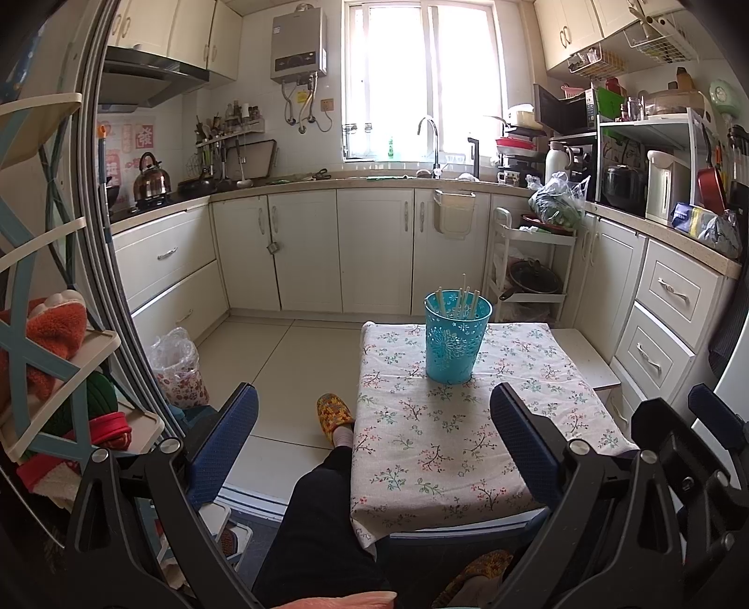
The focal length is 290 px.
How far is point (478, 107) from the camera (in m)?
1.486
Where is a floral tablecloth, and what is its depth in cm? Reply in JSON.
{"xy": [445, 449], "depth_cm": 40.7}
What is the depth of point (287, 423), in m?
0.967
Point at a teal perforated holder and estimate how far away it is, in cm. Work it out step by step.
Position in the image: (453, 344)
Edges: (425, 337), (481, 341)
Span in pixels = sqrt((481 - 425)**2 + (341 - 337)**2) = 56 px
Real span ~ 10.7 cm
Distance from the camera = focal length * real span / span in pixels = 290 * 10.7 / 56 = 55.4 cm
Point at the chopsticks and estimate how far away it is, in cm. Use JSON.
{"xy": [461, 300], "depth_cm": 57.9}
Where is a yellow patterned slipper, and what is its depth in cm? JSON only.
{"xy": [334, 414], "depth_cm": 90.0}
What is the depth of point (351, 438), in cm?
81.1
